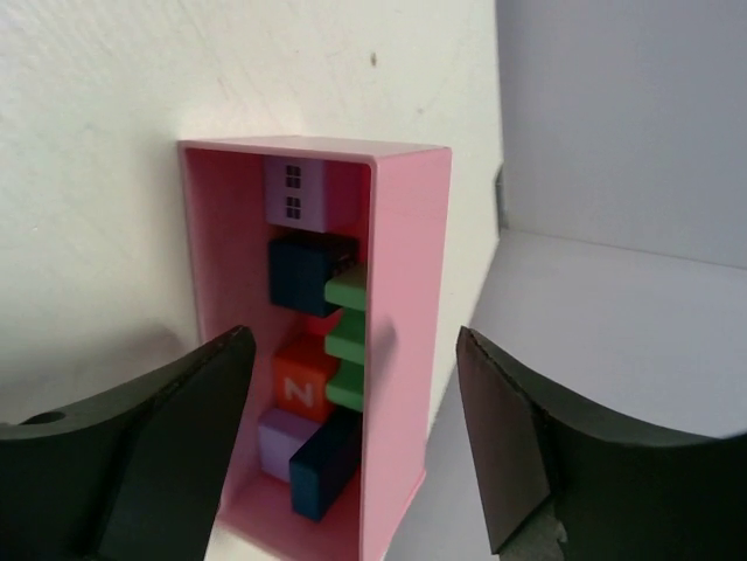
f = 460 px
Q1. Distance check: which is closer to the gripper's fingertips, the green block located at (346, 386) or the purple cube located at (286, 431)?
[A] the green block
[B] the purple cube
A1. [A] the green block

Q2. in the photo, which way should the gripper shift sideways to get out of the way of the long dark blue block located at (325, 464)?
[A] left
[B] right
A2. [B] right

